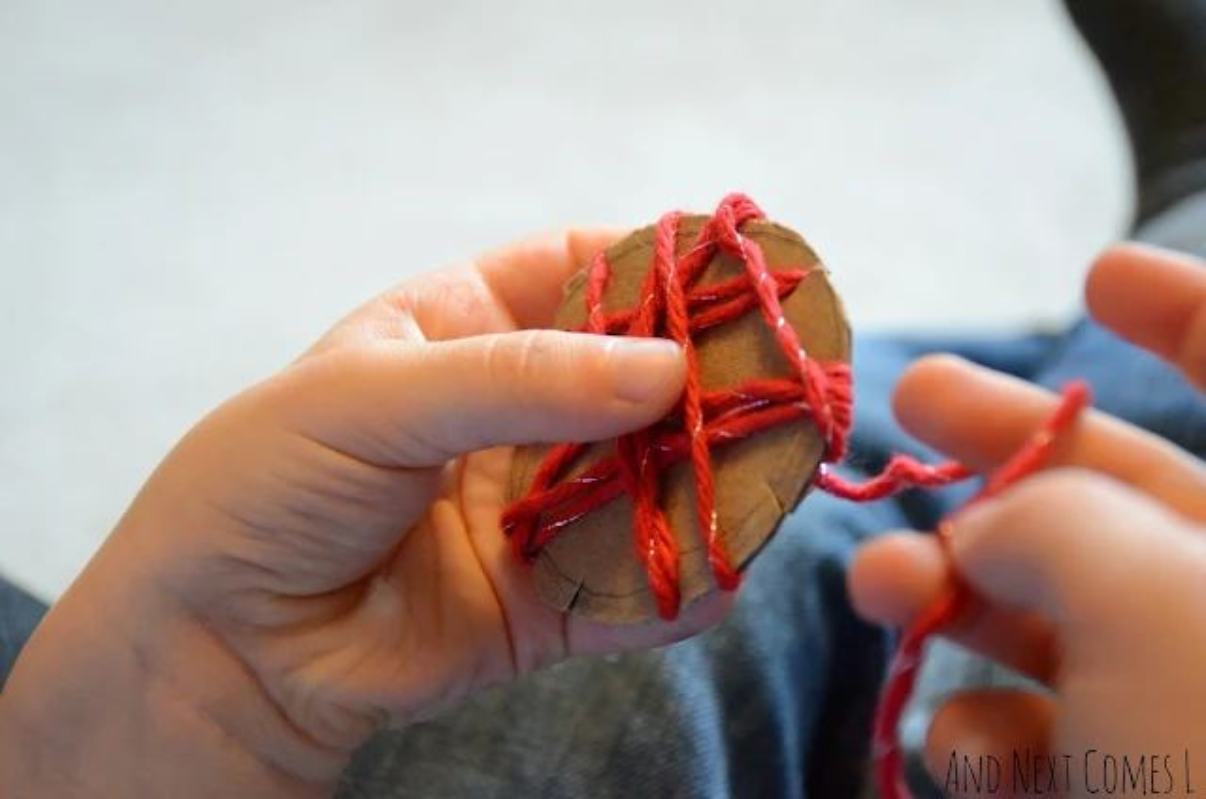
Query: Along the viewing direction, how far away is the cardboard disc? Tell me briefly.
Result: The cardboard disc is at a depth of 242 mm.
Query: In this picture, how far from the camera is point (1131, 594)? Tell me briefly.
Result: The depth of point (1131, 594) is 206 mm.
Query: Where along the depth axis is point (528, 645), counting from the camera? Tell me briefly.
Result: From the lens, point (528, 645) is about 298 mm away.
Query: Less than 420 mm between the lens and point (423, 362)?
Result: yes
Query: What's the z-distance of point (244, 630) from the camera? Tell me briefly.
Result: The camera sees point (244, 630) at a depth of 282 mm.
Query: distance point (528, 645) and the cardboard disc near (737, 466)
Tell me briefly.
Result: As the crow flies, point (528, 645) to the cardboard disc near (737, 466) is 76 mm.
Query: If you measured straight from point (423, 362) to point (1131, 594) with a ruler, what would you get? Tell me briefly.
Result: Point (1131, 594) lies at a distance from point (423, 362) of about 114 mm.
